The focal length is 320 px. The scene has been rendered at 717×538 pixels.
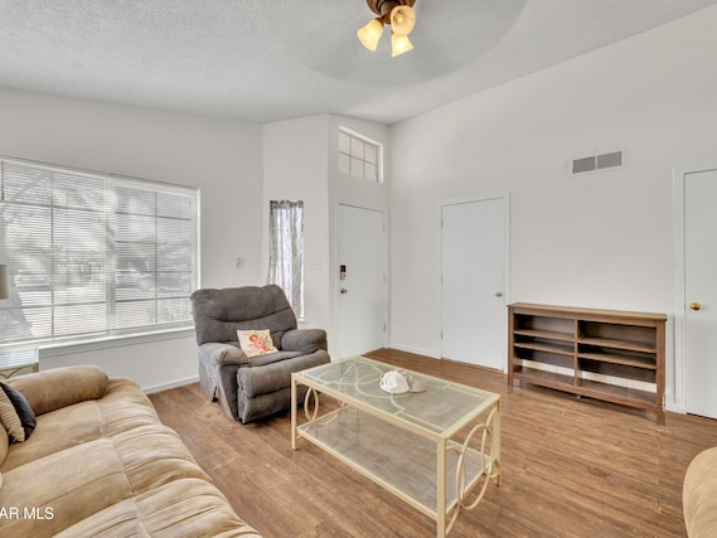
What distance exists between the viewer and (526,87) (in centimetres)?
329

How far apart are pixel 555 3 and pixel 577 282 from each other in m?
2.28

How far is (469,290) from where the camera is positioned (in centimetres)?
376

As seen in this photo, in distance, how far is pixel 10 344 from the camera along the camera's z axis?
8.59 ft

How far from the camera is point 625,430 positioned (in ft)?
7.53

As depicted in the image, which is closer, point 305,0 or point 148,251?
point 305,0

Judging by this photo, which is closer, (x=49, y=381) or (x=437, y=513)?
(x=437, y=513)

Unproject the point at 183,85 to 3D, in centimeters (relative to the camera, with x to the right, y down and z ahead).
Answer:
(-151, -159, 284)

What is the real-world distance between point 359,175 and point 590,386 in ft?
11.1

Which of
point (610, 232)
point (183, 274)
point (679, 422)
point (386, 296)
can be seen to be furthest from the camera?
point (386, 296)

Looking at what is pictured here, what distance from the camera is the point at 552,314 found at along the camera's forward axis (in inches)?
113

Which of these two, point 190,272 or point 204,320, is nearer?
point 204,320

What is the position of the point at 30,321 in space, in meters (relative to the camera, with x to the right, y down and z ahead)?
(-2.65, 0.43, 2.70)

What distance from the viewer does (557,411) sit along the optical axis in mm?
2602

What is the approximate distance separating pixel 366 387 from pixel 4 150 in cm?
327

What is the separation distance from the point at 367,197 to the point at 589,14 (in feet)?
8.70

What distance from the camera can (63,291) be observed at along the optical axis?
2.83 meters

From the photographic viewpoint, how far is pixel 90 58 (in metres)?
2.35

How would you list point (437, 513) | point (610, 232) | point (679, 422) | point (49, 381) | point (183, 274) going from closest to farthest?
point (437, 513)
point (49, 381)
point (679, 422)
point (610, 232)
point (183, 274)

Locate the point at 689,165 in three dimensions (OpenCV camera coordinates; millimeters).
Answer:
(2658, -829, 2482)

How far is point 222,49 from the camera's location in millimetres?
2407

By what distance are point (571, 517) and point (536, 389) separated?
5.41 feet

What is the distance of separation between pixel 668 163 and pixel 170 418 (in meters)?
4.57
